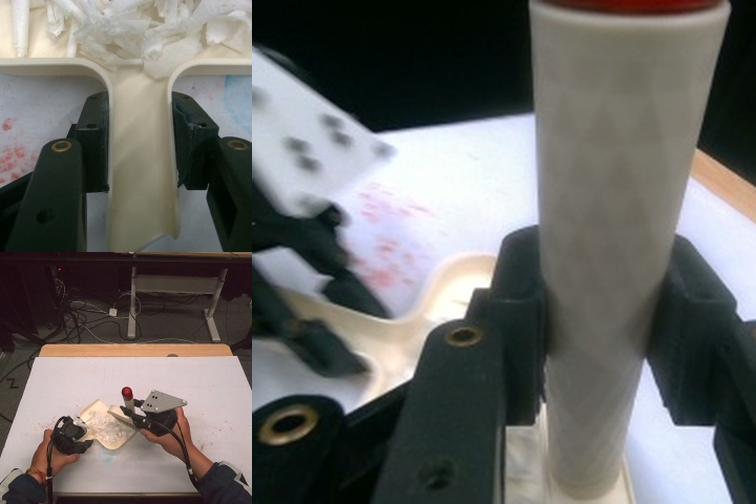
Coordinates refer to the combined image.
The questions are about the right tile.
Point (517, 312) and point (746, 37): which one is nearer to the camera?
That would be point (517, 312).
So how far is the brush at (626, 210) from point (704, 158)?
Close to 51.7 cm.
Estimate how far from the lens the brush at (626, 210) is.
Roughly 6.9 cm from the viewpoint.
